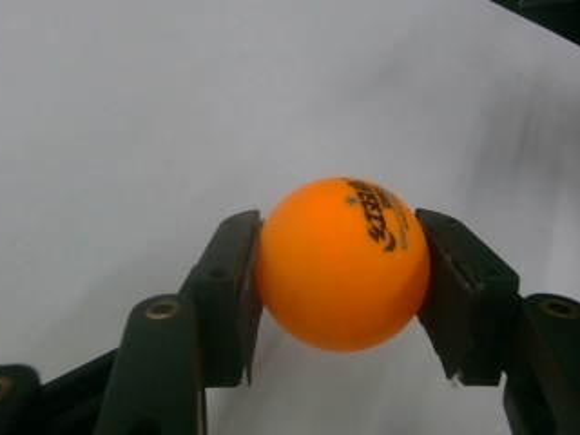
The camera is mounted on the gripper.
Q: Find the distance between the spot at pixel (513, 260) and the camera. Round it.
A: 18 cm
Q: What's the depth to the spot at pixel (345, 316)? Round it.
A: 7 cm
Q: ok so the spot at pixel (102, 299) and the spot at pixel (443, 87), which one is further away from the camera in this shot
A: The spot at pixel (443, 87)
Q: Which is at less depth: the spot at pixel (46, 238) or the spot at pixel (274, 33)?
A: The spot at pixel (46, 238)
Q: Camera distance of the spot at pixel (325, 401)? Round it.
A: 13 cm
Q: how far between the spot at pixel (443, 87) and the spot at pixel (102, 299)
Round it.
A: 22 cm
